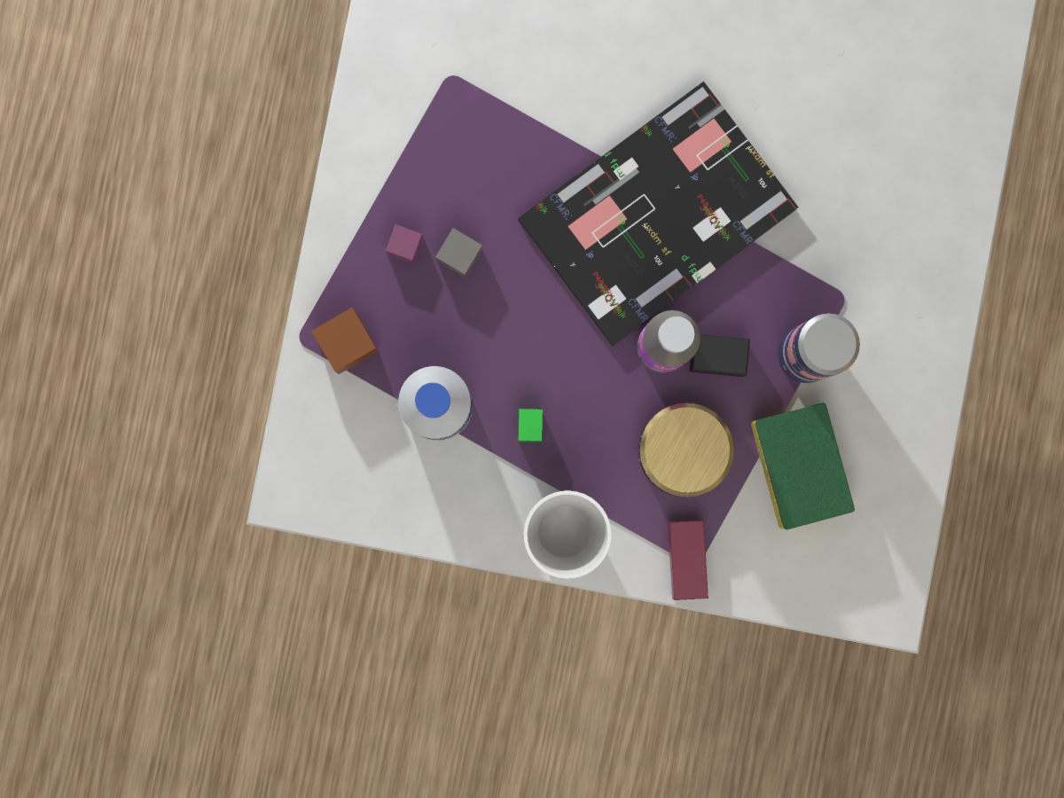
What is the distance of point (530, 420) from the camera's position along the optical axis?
1.731 meters

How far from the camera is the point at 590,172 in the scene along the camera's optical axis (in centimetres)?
176.0

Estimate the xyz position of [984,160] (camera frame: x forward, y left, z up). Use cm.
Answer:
(178.2, -42.2, 22.3)

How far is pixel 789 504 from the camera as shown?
1.727 m

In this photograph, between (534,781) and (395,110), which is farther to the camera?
(534,781)

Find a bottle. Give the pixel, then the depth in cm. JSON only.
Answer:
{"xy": [668, 341], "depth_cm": 162.1}

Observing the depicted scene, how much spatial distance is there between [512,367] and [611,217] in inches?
6.49

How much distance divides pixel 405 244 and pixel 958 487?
98.2 cm

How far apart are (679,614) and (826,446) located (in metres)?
0.729

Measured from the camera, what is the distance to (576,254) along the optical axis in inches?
69.13

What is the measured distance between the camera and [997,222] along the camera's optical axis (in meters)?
2.444

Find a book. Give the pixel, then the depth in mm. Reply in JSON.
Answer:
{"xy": [658, 213], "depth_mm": 1759}

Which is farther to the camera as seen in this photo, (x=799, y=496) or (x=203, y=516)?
(x=203, y=516)

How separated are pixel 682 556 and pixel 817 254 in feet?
1.010

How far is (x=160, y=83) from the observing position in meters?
2.439

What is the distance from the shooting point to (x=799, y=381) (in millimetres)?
1759

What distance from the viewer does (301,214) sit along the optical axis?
243.3 centimetres

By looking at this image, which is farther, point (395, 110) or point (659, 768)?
point (659, 768)

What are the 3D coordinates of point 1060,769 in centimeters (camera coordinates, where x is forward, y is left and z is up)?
(241.3, -66.6, -46.7)
